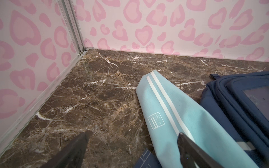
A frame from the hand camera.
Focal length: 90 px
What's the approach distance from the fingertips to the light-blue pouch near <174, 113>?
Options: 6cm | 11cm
6cm
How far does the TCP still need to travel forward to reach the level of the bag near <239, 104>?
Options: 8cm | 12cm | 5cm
8cm
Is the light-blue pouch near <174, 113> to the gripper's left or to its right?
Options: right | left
right
